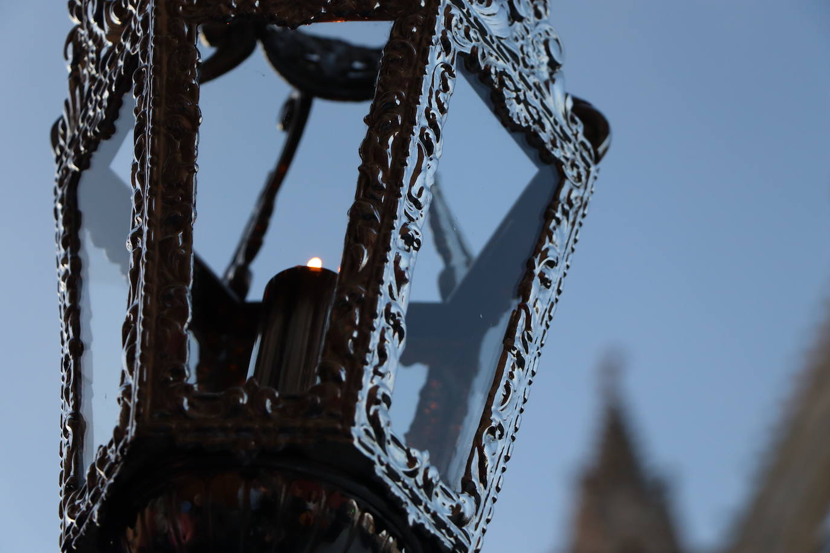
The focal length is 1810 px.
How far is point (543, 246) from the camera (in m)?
1.26
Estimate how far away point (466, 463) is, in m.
1.16
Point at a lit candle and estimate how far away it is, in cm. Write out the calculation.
Position in the image: (293, 326)
Edges: (278, 390), (313, 257)
Size in pixels = sqrt((313 - 278)**2 + (390 - 257)**2) = 138 px
Actual size ~ 9.0 cm
Distance from the camera = focal length * actual size / size in pixels = 1810 * 9.0 / 138 = 118.0 cm
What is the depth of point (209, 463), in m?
1.06
